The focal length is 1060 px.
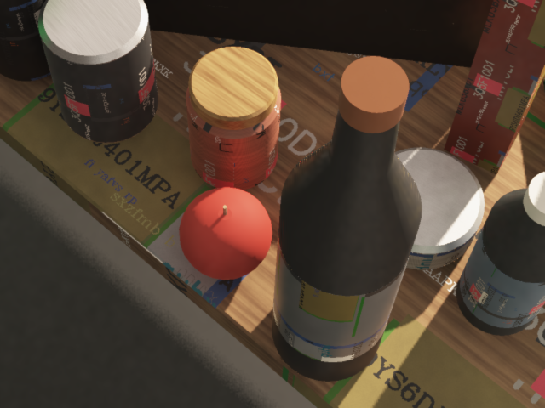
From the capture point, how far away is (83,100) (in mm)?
745

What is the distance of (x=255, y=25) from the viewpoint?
0.825 metres

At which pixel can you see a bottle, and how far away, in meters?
(346, 231), 0.536 meters

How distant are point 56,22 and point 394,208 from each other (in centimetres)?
30.0

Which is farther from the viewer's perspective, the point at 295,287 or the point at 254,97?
the point at 254,97

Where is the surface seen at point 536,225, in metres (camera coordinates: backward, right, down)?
(-0.622, 0.154, 0.013)

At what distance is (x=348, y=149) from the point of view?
49.4 cm

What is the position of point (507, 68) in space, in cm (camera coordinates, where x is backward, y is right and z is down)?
(-68.9, 15.2, -8.8)

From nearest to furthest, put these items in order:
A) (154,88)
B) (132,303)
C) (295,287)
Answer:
(295,287) < (154,88) < (132,303)

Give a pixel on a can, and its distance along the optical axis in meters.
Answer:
(100, 65), 0.706 meters

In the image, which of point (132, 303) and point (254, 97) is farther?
point (132, 303)

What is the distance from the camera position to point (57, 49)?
705 millimetres

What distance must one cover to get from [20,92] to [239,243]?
0.770ft

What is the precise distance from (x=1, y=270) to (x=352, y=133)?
1.228 m

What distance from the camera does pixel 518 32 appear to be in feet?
2.153

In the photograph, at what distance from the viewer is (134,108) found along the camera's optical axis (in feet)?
2.517

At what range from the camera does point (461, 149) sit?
0.790 m

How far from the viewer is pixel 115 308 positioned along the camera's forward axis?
1594mm

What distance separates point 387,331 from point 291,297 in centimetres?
13.7
